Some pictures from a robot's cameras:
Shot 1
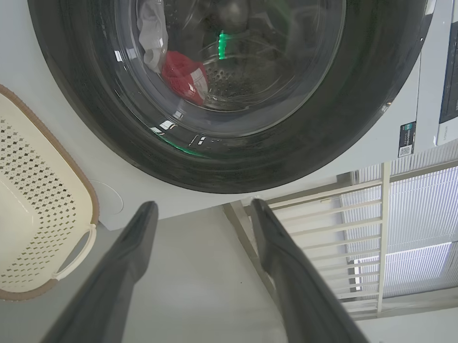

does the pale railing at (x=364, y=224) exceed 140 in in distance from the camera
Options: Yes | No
No
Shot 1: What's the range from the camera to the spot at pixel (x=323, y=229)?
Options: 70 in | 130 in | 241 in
70 in
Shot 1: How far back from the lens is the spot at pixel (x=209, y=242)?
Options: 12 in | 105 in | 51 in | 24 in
51 in
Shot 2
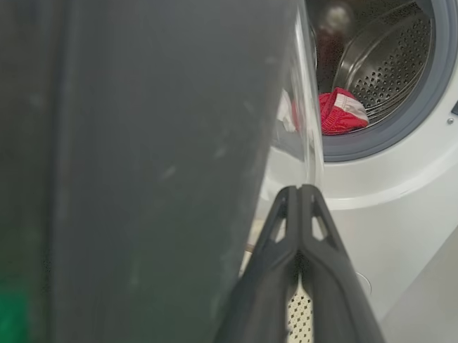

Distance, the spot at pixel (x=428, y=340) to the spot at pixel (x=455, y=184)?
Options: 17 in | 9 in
17 in
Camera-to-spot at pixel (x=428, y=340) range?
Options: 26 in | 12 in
26 in
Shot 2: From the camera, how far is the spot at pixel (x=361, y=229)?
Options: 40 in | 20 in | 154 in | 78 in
20 in
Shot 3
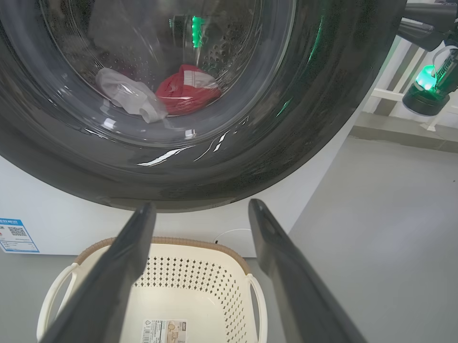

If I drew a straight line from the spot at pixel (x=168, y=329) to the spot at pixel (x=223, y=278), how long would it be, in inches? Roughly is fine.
5 in
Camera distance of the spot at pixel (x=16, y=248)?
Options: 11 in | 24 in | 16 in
16 in
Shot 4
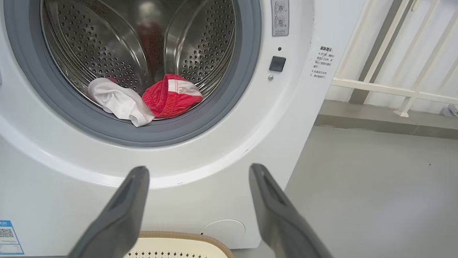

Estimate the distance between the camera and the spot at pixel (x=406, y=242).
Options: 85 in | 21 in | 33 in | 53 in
33 in
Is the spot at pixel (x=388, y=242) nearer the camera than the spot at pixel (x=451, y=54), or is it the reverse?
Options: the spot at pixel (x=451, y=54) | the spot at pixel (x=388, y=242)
the spot at pixel (x=388, y=242)
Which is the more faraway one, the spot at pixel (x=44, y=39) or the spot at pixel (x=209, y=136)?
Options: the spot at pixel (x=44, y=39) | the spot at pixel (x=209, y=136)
the spot at pixel (x=209, y=136)
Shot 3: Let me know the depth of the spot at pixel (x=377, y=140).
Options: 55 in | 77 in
55 in
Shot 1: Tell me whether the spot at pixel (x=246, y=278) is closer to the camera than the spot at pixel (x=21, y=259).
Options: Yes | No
No
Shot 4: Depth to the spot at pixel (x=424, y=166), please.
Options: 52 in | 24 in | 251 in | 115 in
52 in
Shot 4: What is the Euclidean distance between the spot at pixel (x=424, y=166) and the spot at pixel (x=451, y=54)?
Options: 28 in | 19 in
28 in
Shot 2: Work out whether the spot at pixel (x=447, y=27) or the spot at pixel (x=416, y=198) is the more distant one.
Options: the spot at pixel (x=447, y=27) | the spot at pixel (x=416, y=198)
the spot at pixel (x=416, y=198)
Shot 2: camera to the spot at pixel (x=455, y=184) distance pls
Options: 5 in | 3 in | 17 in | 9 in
17 in
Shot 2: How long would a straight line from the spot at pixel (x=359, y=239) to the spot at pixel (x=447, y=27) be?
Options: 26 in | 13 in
13 in
